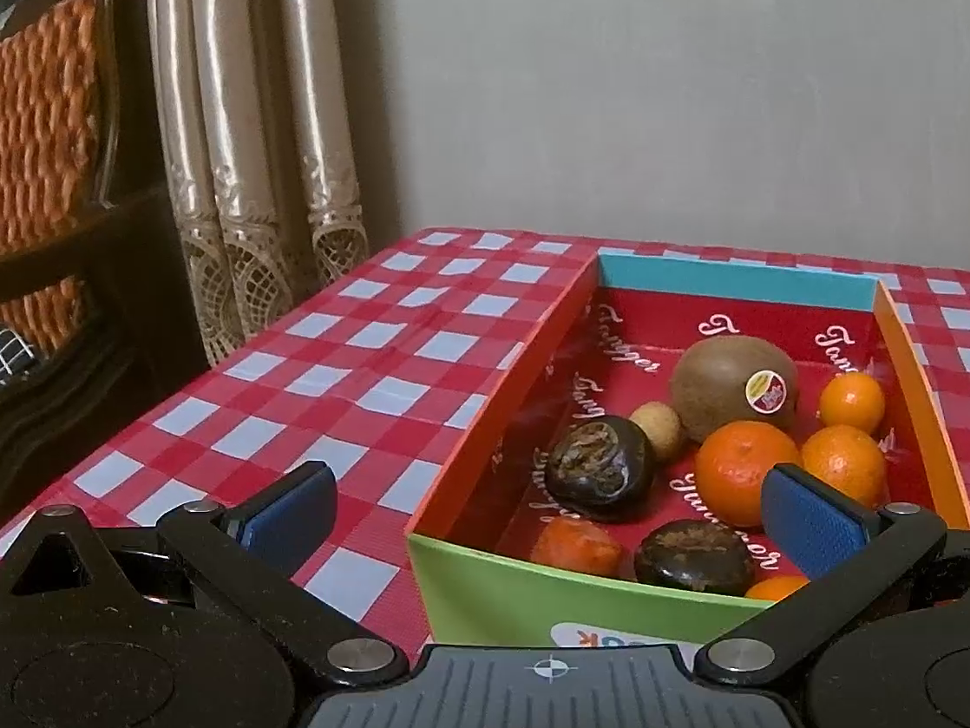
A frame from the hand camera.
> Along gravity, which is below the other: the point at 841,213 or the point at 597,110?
point at 841,213
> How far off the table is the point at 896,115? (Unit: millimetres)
121
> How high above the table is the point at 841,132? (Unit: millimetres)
101
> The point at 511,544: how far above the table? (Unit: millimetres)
0
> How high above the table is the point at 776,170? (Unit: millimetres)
61
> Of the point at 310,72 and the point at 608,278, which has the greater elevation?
point at 310,72
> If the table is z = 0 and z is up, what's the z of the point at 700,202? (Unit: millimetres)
24
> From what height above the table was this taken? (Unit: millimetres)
186
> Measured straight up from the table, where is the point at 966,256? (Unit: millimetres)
0
